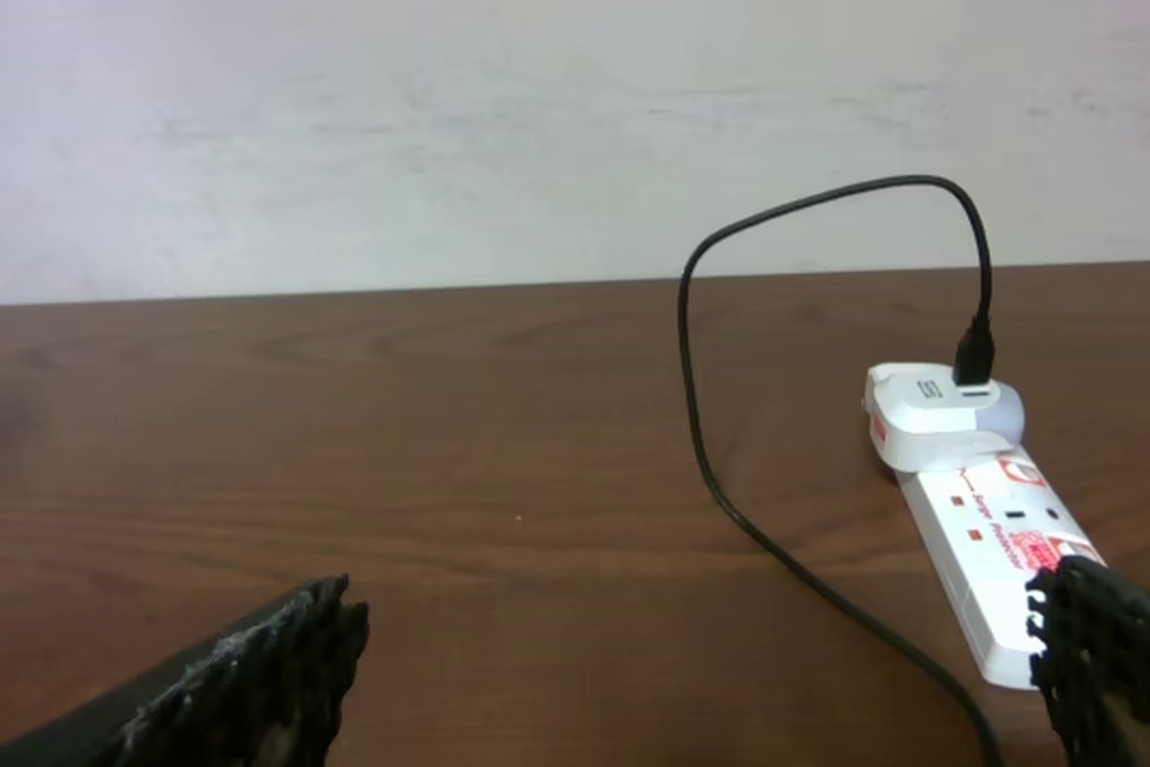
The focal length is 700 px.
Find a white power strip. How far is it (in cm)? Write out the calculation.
Pixel: (995, 522)
Opposite edges: (946, 588), (1079, 530)
Span in pixels = √((1079 - 946)² + (588 - 530)²) = 145 px
Physical span ≈ 6.1 cm
Depth = focal length · physical span / span in pixels = 700 · 6.1 / 145 = 29.4 cm
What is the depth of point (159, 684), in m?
0.069
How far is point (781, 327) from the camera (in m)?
0.520
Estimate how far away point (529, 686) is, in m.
0.272
